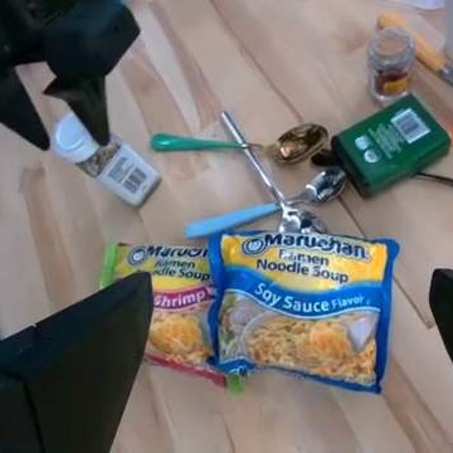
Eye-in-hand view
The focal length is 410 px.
The gripper's remaining advance to be level with the green box seen at [394, 144] is 0.245 metres.
To touch the small spice jar seen at [391, 45], the robot must shift its gripper 0.098 metres right, 0.075 metres up and 0.280 metres forward.
To center on the bottle seen at [108, 162], the arm must translate left.
Taken left-right from the claw, the green box seen at [394, 144] is located 0.098 metres right.
